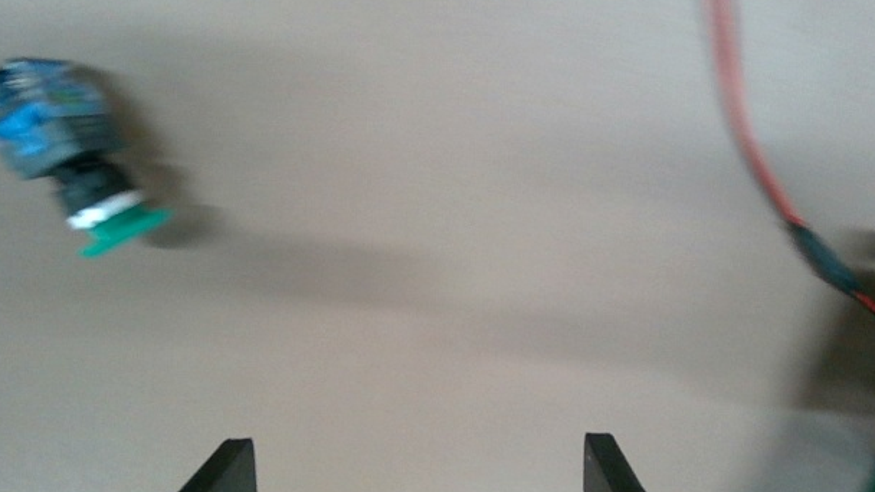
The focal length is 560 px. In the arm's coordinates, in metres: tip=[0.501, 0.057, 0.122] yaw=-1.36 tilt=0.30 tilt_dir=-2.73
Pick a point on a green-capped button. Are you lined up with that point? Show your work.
Green-capped button: pixel (76, 160)
Where the gripper would land: (421, 264)
Error right in the image ~ -0.140 m
Error up in the image ~ 0.067 m
Image right, in the arm's axes = (cos(yaw), sin(yaw)) = (cos(-1.36), sin(-1.36)) = (0.209, -0.978)
Image up, in the arm's axes = (-sin(yaw), cos(yaw)) = (0.978, 0.209)
Move = error right * image right + error up * image up = -0.140 * (0.209, -0.978) + 0.067 * (0.978, 0.209) = (0.036, 0.151) m
Goal = tip + move = (0.501, 0.057) + (0.036, 0.151) = (0.537, 0.208) m
Length of the move = sqrt(0.036**2 + 0.151**2) = 0.155 m
Lined up (within 0.02 m)? 0.155 >= 0.02, so no
